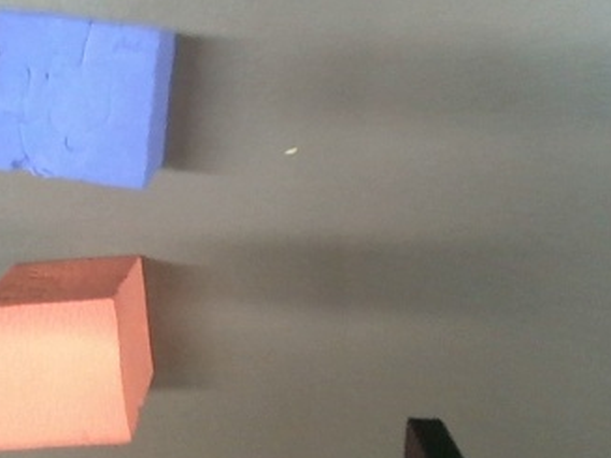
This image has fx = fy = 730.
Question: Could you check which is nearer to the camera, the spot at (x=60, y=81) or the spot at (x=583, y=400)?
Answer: the spot at (x=60, y=81)

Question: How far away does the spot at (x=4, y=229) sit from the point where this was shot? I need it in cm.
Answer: 32.2 centimetres

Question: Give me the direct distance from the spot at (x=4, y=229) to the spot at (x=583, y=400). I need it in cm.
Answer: 28.6 centimetres

